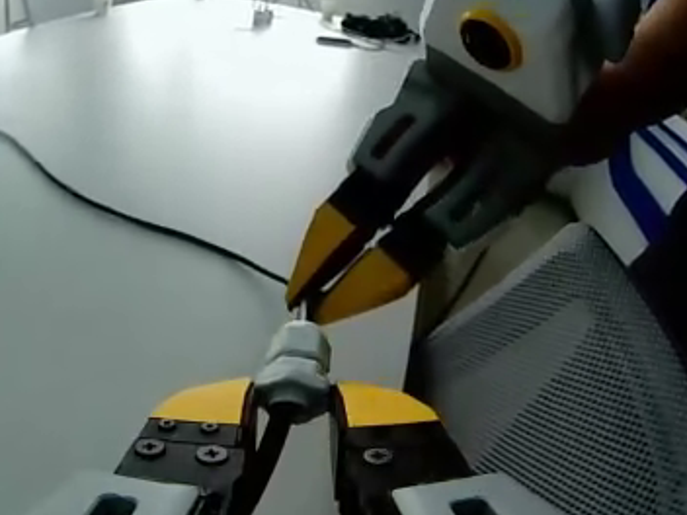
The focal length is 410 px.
- Depth-wise, which is further back, the spot at 399,354 or the spot at 200,2? Reply in plain English.
- The spot at 200,2 is further away.
- What is the true 3D distance from the spot at 161,357 to the spot at 200,2? Reply in plain English.
- It's about 170.0 centimeters.
- Could you estimate how far the spot at 168,188 is from the camera? Reply in plain English.
- I'd estimate 41.7 centimeters.
- camera to the spot at 186,223 distance pls
Reply in plain English.
- I'd say 38.3 centimeters.
- how far away is the spot at 168,188 from the spot at 399,354
Reply in plain English.
- Straight line: 29.4 centimeters.
